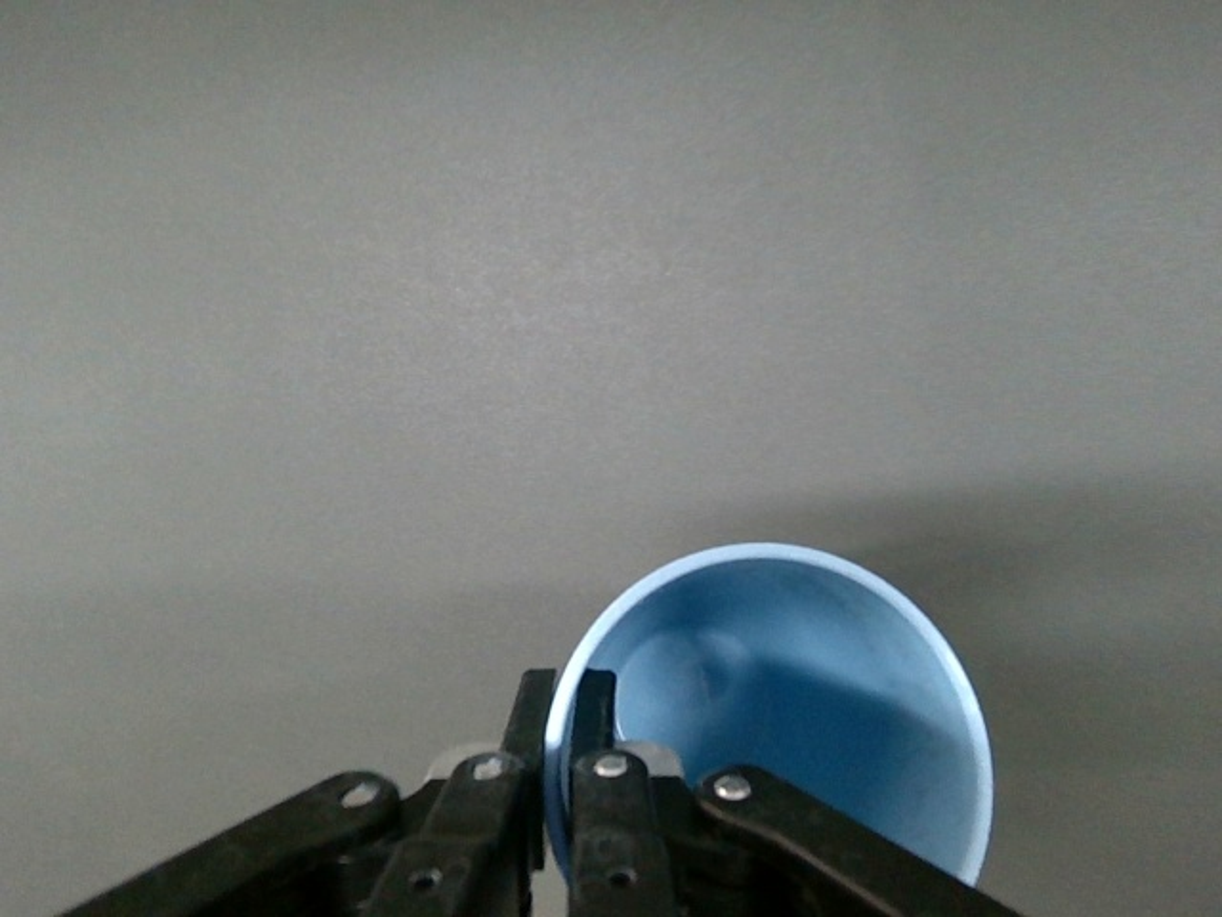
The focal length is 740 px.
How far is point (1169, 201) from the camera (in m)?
0.219
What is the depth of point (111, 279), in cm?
27.9
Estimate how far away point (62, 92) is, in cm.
27.7
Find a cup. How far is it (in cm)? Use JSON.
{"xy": [774, 658], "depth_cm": 19.7}
